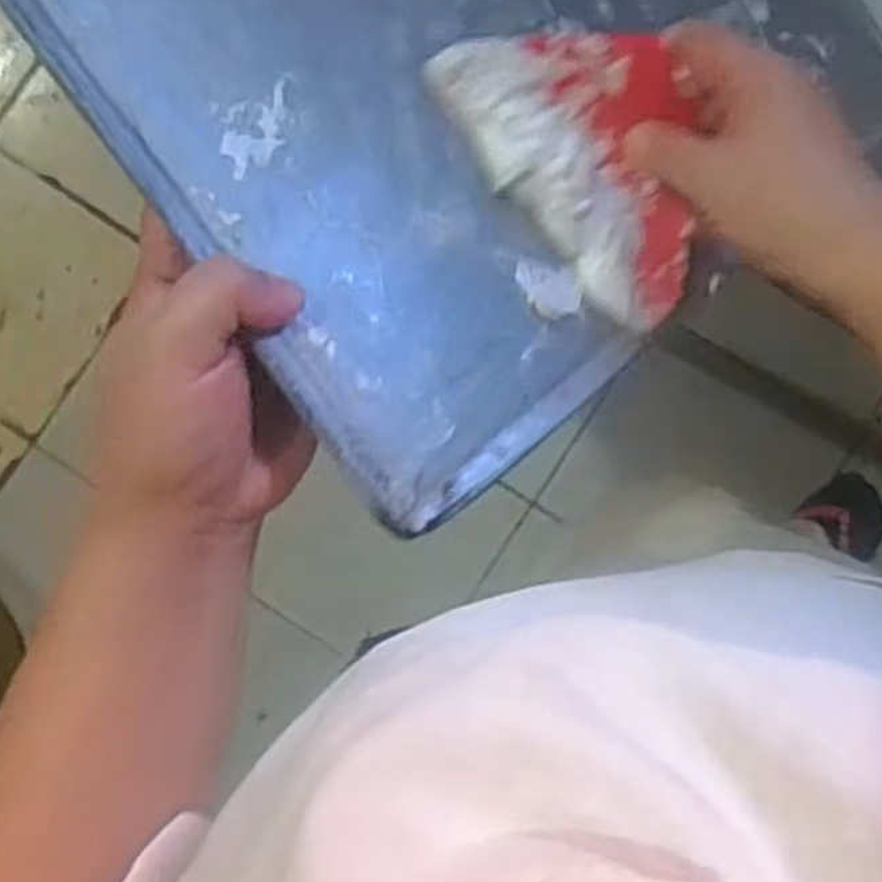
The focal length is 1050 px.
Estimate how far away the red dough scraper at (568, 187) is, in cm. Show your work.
Opposite edges: (471, 39), (656, 328)
Actual span ≈ 14.7 cm
Apparent span = √((656 − 471)² + (328 − 39)²) = 343 px
Depth = focal length × actual span ÷ apparent span = 1050 × 14.7 ÷ 343 = 45.0 cm
